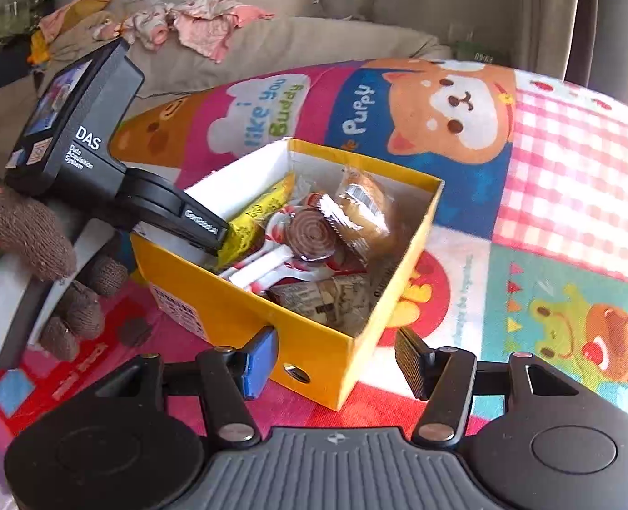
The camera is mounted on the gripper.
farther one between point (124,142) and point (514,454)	Point (124,142).
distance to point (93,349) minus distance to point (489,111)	-3.4 inches.
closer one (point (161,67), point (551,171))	Point (551,171).
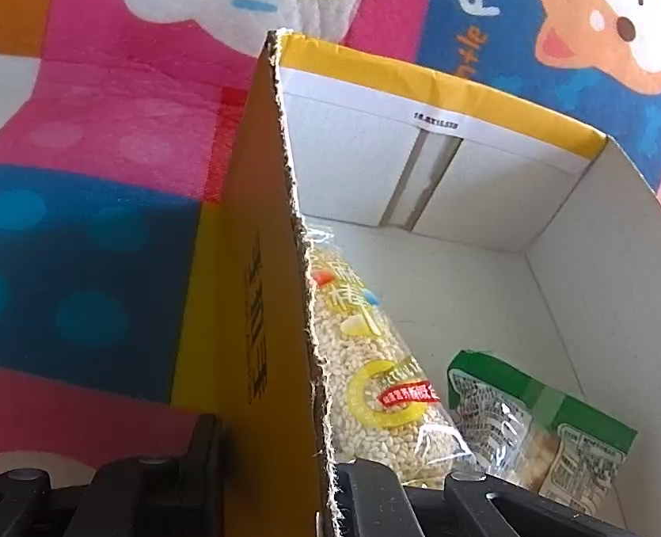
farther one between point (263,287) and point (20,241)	Point (20,241).
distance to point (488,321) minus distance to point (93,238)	1.5 inches.
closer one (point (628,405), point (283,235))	Point (283,235).
